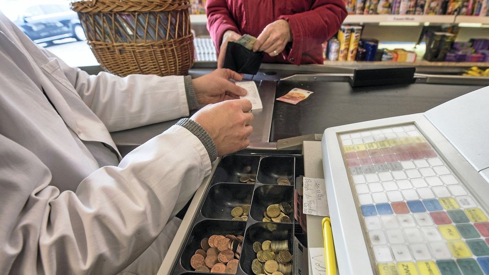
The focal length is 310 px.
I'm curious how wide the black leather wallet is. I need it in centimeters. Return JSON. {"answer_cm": 9.7}
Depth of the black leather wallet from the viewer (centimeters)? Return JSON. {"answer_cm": 85.5}
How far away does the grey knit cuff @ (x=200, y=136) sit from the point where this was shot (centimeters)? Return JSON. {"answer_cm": 47.6}
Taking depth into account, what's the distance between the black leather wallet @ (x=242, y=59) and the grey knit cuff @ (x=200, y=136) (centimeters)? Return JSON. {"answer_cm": 43.8}
